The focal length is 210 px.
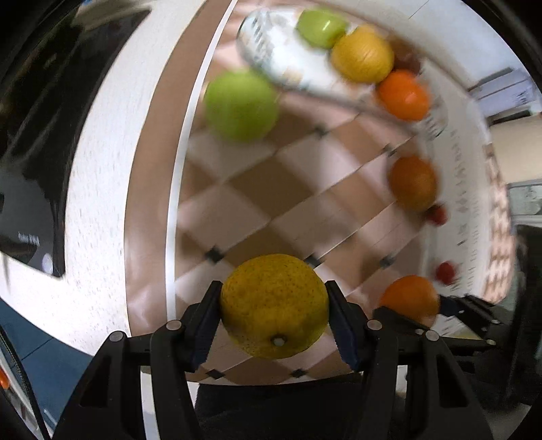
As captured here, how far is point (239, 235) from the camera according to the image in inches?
6.25

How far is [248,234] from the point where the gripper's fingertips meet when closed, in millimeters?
47

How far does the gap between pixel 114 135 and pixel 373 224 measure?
0.851 feet

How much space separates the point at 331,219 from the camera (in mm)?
171

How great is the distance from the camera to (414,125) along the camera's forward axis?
0.583 feet

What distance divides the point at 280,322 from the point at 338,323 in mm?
28

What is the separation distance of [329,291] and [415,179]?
13.0 centimetres

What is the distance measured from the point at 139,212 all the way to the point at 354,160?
0.194 m

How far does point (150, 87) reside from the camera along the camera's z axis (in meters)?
0.141

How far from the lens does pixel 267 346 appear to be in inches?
3.33

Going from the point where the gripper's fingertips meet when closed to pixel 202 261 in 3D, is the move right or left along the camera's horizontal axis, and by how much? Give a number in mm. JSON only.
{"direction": "left", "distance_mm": 54}

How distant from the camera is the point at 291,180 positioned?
165 millimetres

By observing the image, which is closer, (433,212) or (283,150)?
(283,150)

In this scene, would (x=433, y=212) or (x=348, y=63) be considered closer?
(x=348, y=63)

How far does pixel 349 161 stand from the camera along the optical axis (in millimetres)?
174

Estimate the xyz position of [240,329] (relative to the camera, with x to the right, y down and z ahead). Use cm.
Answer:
(-1.5, 4.6, 8.8)

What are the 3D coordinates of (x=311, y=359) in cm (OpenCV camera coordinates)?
(3.9, 12.6, 17.1)

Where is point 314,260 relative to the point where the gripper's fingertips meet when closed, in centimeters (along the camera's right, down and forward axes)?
(3.6, -0.9, 3.9)

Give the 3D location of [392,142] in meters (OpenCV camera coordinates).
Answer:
(0.131, -0.095, 0.183)

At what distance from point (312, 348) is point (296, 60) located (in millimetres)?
286

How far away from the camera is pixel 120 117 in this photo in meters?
0.137

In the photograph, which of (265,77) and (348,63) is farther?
(265,77)

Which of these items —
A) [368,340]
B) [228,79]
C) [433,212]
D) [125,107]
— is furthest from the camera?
[433,212]

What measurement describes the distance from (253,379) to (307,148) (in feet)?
0.723

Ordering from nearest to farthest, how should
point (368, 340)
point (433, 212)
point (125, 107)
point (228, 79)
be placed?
point (368, 340) → point (228, 79) → point (125, 107) → point (433, 212)

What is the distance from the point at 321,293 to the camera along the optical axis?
9.5cm

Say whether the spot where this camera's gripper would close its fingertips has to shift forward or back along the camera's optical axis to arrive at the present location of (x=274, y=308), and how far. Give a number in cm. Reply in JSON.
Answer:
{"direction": "back", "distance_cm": 4.7}
